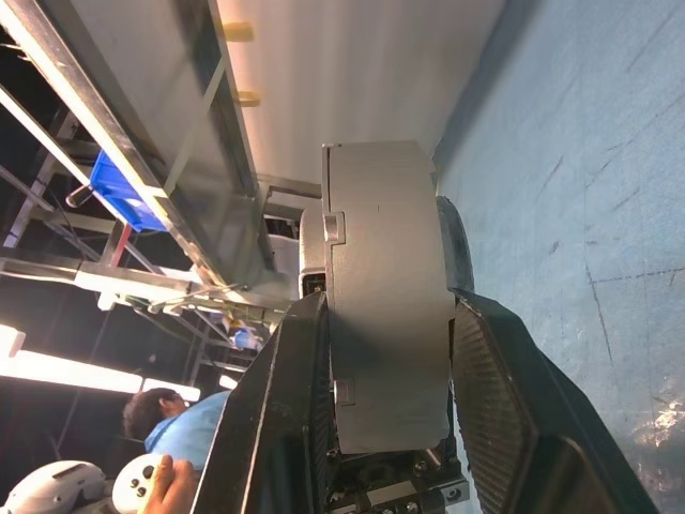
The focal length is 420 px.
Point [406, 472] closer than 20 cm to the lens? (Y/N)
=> Y
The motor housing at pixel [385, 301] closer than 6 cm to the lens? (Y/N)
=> N
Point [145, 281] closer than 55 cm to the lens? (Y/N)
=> N
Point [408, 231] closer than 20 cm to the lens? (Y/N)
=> Y
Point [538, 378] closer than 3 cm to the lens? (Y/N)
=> N
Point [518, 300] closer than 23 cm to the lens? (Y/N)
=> N
